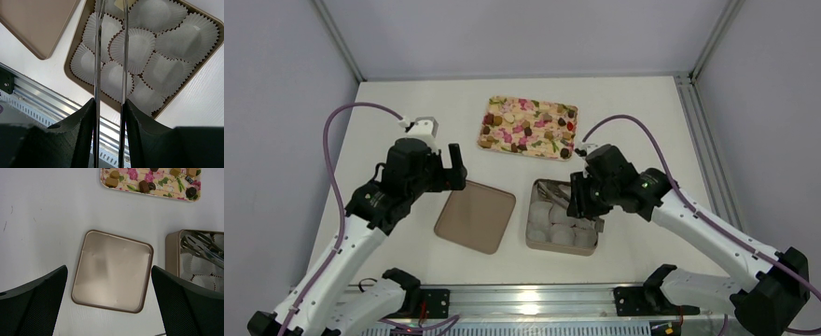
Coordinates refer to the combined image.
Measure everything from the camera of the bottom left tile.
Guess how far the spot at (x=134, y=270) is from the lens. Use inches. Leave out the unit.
14.4
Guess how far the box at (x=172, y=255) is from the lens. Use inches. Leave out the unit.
13.9
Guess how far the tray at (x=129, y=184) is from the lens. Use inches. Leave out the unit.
14.7
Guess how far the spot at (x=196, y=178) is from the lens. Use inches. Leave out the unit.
16.0
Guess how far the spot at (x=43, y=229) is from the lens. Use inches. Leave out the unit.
12.9
